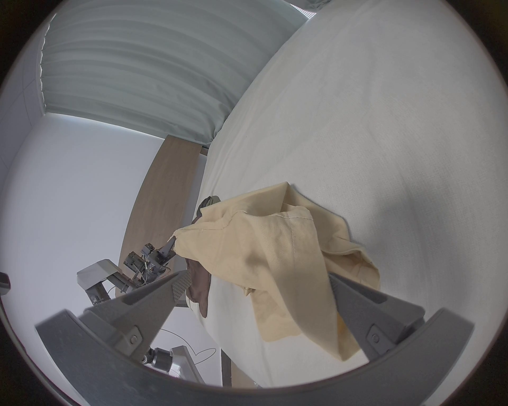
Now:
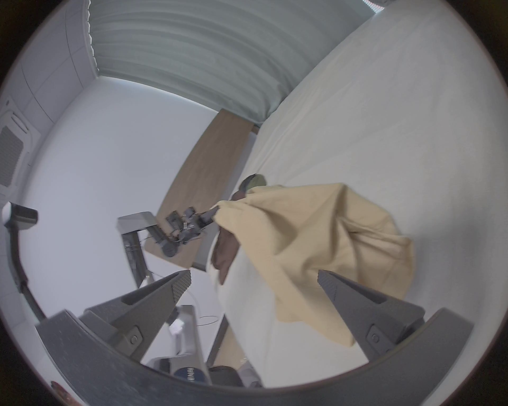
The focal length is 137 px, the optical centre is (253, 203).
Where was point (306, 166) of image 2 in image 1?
[254, 180]
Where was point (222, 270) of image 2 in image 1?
[202, 302]
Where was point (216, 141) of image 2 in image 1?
[167, 169]
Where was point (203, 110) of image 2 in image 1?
[149, 139]
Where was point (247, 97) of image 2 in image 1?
[191, 120]
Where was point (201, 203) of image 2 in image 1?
[162, 236]
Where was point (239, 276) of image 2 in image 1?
[218, 305]
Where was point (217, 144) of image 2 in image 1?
[168, 173]
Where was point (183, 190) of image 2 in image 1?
[141, 227]
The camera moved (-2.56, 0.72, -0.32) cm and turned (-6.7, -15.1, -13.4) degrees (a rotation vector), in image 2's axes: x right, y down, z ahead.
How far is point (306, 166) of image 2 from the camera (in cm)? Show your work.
Same point in image 1: (254, 180)
Lens distortion: small
With the camera's turn undone = (254, 180) rotated by (6.7, 15.1, 13.4) degrees = (299, 167)
Disparity in x = 299 - 306 = -7 px, too small to triangulate
Estimated depth ≈ 33.6 cm
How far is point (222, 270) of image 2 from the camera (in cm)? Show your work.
Same point in image 1: (202, 302)
Lens distortion: too large to triangulate
Estimated depth ≈ 55.0 cm
